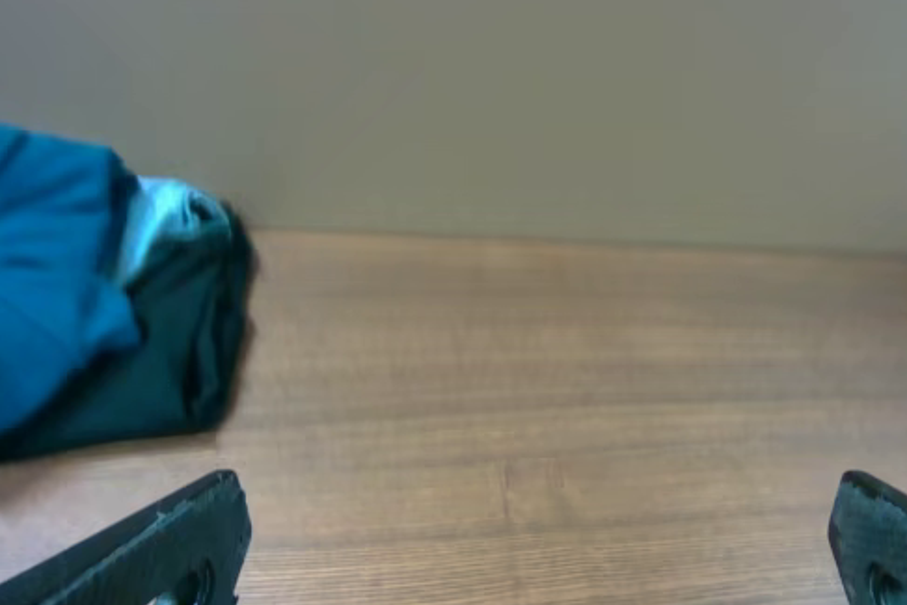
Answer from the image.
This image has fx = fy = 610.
Question: Am I, at my fingertips, closer than 20 centimetres to the dark cloth @ (x=153, y=391)?
A) Yes
B) No
Answer: B

Question: How much lateral travel brings the tool tip in line with the blue cloth @ (x=41, y=315)?
A) 28.3 centimetres left
B) 28.3 centimetres right
Answer: A

Question: how far in front of the tool tip is the blue cloth @ (x=41, y=315), along the approach
A) 22.5 centimetres
B) 13.2 centimetres
Answer: A

